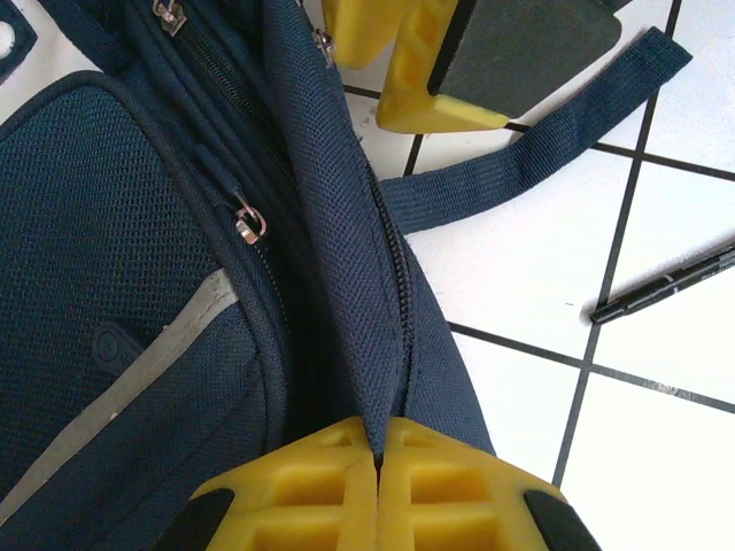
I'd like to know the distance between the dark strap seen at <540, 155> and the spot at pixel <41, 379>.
They're about 21.4 cm apart.
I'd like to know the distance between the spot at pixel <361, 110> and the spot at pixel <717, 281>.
They're about 18.0 cm apart.
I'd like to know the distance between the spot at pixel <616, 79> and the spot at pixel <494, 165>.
They're about 7.2 cm apart.
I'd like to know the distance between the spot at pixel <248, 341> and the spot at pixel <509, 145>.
They're about 15.7 cm apart.
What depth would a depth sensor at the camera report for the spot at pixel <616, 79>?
Maybe 21.1 cm.
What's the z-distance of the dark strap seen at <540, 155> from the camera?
20.8 cm.
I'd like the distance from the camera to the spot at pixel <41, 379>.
14.3 cm from the camera.
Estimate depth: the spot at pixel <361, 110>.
The depth is 22.5 cm.
